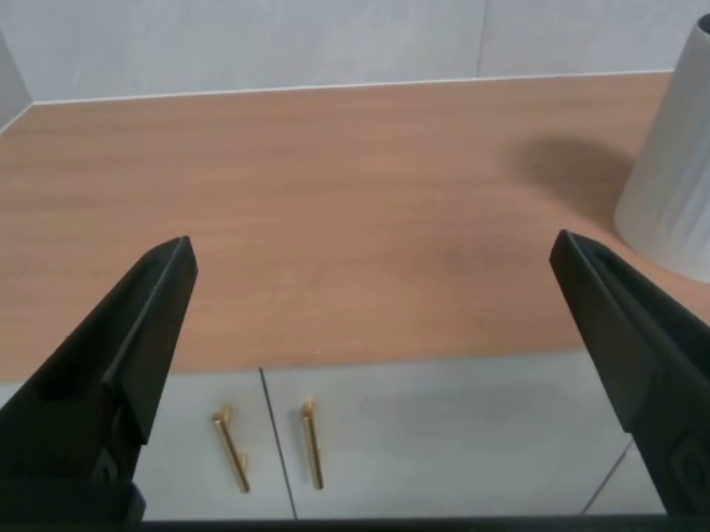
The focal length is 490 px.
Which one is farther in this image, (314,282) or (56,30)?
(56,30)

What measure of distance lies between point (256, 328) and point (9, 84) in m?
0.691

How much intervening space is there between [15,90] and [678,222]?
0.943 metres

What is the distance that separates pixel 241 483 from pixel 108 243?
0.286m

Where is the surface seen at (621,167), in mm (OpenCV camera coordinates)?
(333, -123, 607)

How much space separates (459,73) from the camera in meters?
0.852

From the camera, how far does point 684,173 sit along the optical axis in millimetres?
405

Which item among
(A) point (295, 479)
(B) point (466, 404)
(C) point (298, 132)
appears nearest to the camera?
(B) point (466, 404)

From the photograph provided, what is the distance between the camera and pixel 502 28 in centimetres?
80.8

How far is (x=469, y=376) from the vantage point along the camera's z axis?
1.323ft

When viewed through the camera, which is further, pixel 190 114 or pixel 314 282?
pixel 190 114

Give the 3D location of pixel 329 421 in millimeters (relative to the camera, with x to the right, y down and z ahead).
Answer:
(-25, 146, 444)

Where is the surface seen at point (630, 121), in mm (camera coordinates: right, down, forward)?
(405, -213, 715)

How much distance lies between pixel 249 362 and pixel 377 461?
0.738ft

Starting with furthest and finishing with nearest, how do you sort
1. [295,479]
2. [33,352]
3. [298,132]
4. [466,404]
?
[298,132]
[295,479]
[466,404]
[33,352]

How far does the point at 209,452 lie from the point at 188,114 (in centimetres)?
53.3

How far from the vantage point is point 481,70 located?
0.852 metres

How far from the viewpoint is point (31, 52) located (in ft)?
2.487

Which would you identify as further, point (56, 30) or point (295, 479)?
point (56, 30)

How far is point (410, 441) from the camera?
1.598ft

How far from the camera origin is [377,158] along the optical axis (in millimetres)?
631

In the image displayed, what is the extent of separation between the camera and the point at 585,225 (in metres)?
0.510

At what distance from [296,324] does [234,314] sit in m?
0.057
